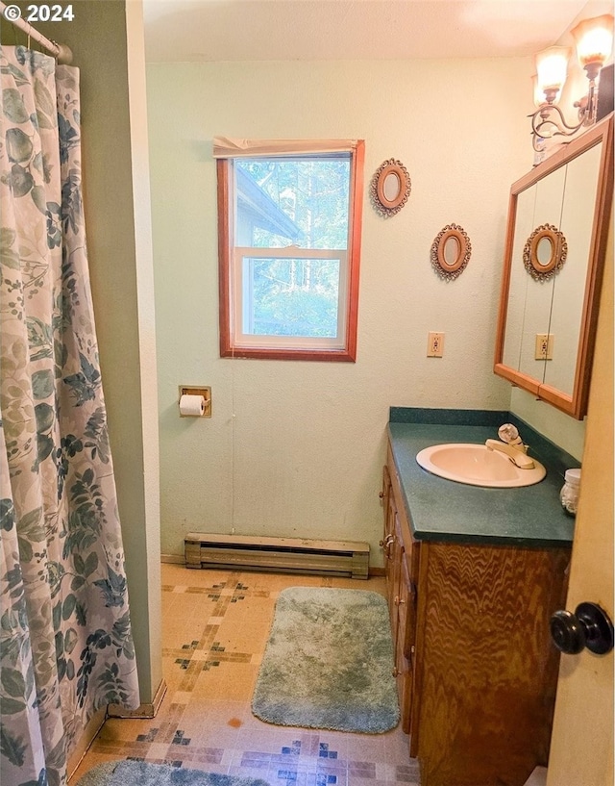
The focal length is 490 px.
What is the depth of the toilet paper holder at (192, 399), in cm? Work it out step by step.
Endpoints: (178, 401), (211, 401)
True size ≈ 17.2 cm
Size in pixels = 211 − 178 = 33 px
Depth = focal length × true size / size in pixels = 490 × 17.2 / 33 = 255.4 cm
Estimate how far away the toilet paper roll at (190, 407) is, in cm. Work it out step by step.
Endpoints: (179, 405), (204, 405)
True size ≈ 12.9 cm
Size in pixels = 204 − 179 = 25 px
Depth = focal length × true size / size in pixels = 490 × 12.9 / 25 = 252.8 cm
